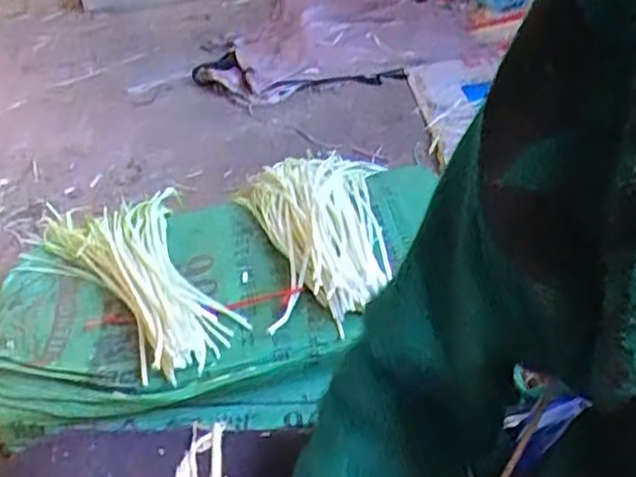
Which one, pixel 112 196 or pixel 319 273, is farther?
pixel 112 196

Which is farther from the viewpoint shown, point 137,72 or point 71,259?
point 137,72

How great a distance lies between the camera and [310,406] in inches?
31.33

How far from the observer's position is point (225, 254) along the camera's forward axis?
94.6cm

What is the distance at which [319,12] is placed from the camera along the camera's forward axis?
2050mm

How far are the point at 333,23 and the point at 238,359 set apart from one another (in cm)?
145.1

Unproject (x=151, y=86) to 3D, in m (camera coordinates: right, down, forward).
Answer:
(-0.454, -0.414, 1.850)

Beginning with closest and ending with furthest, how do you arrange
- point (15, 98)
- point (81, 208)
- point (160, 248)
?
point (160, 248) < point (81, 208) < point (15, 98)

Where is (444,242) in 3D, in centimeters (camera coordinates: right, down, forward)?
(5.9, 0.2, 31.6)

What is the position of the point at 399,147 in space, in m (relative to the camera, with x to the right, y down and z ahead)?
(0.177, -0.197, 1.472)

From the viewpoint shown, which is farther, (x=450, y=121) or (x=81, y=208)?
(x=450, y=121)

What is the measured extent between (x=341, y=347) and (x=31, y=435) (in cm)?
36.3

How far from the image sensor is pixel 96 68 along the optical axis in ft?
6.26

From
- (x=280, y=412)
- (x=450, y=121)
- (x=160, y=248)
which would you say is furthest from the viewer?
(x=450, y=121)

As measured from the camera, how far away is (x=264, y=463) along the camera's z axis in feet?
1.32

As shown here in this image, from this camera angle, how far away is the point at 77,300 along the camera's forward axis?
0.88 meters

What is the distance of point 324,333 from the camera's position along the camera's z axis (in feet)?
2.66

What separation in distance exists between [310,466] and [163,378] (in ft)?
1.48

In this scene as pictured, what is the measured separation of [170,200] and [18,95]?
3.109 feet

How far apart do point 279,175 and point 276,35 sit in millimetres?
1155

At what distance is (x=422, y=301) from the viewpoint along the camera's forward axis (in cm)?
32.6

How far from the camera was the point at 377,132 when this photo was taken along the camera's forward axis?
1559 millimetres

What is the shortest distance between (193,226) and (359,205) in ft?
0.82
